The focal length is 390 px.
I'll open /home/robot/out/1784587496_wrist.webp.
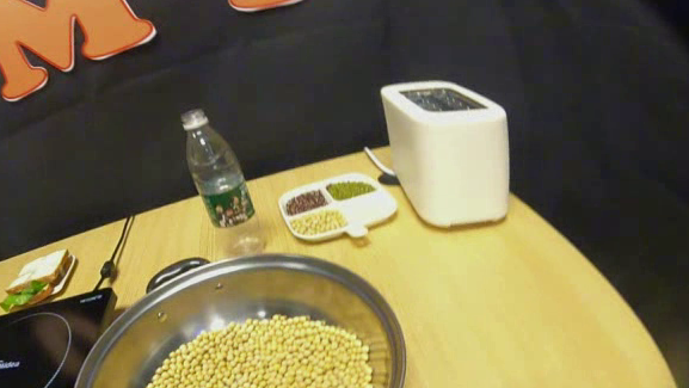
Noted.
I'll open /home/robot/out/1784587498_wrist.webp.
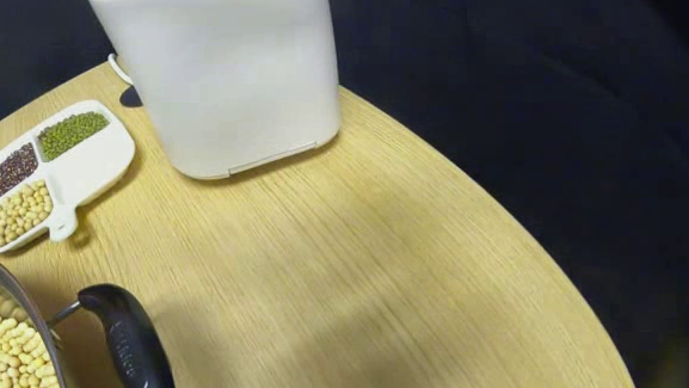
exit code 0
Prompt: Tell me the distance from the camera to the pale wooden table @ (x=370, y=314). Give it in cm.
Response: Roughly 17.7 cm.

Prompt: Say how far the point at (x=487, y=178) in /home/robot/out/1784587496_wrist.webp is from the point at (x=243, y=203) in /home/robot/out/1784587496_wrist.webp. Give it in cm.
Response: ~29.7 cm

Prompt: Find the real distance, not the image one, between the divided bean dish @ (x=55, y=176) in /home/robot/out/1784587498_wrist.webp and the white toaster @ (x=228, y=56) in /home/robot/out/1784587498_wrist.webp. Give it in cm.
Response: My estimate is 18.1 cm.

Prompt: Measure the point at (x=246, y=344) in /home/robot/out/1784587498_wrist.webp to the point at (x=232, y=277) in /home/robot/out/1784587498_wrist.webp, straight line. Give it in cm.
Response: ~4.2 cm

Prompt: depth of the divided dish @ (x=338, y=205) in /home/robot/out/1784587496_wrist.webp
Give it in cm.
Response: About 55.3 cm.

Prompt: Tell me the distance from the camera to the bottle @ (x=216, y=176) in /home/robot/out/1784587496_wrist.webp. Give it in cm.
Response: Roughly 42.2 cm from the viewpoint.

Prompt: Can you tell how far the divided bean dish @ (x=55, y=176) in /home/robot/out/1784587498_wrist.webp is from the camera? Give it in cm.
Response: Maybe 23.0 cm.

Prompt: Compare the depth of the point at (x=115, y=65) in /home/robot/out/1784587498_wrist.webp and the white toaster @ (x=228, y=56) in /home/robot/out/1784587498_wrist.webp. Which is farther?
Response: The point at (x=115, y=65) in /home/robot/out/1784587498_wrist.webp is more distant.

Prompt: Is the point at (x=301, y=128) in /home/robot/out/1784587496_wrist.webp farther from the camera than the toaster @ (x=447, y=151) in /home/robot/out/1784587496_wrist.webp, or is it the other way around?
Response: It's the point at (x=301, y=128) in /home/robot/out/1784587496_wrist.webp.

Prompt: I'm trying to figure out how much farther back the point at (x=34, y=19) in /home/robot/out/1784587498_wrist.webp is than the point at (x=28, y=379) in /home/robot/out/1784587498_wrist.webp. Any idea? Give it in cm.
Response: Depth difference is 21.8 cm.

